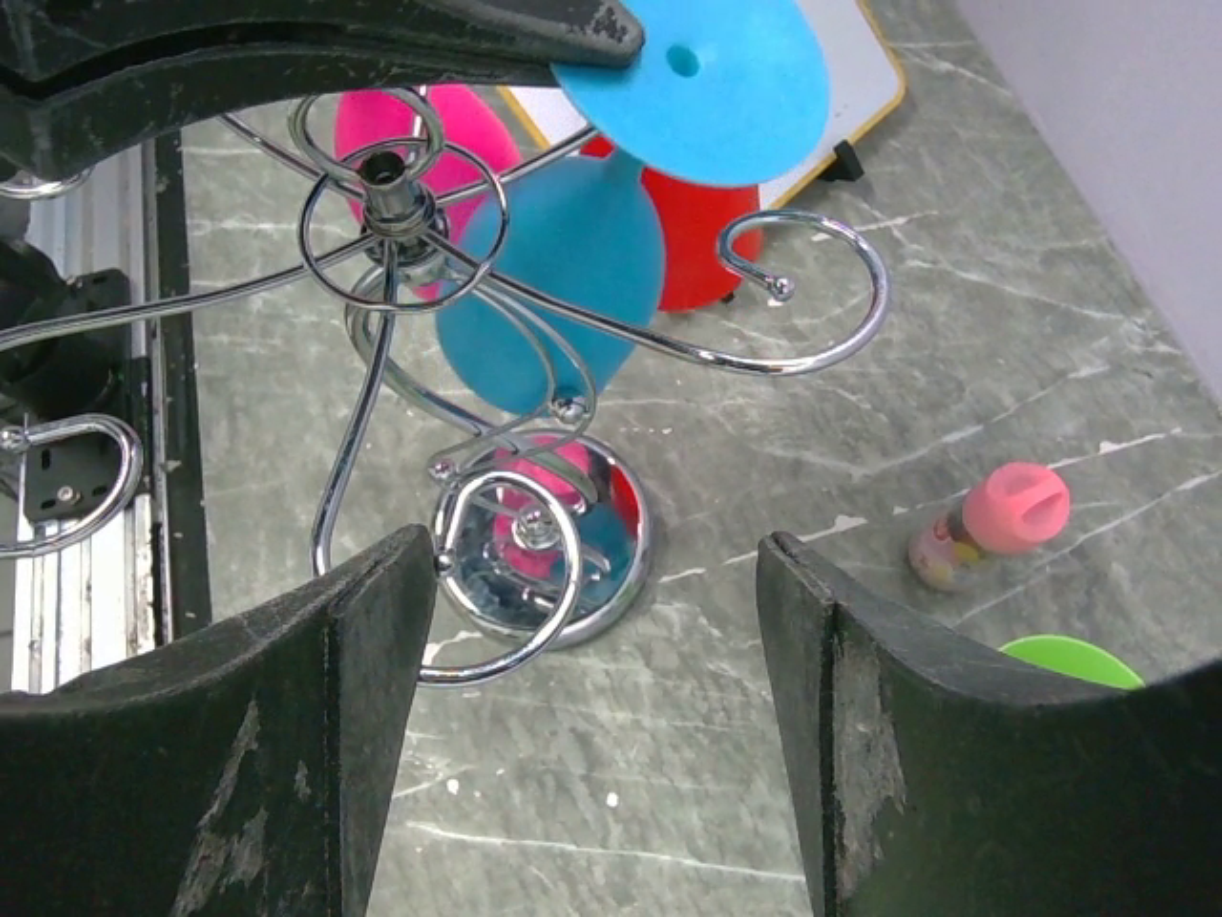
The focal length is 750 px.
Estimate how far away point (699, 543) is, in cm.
49.5
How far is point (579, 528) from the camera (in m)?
0.47
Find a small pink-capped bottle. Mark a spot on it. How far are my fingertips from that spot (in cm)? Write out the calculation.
Where the fingertips would meet: pixel (609, 538), depth ≈ 14.9 cm
Small pink-capped bottle: pixel (1016, 511), depth ≈ 36.4 cm
Ahead = object depth − fingertip depth = 36.4 − 14.9 = 21.5 cm
Right of the fingertips ≈ 19.4 cm
Down from the fingertips ≈ 1.1 cm
Distance = √(ahead² + right² + down²) = √(21.5² + 19.4² + 1.1²) = 29.0 cm
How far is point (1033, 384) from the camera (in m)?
0.53
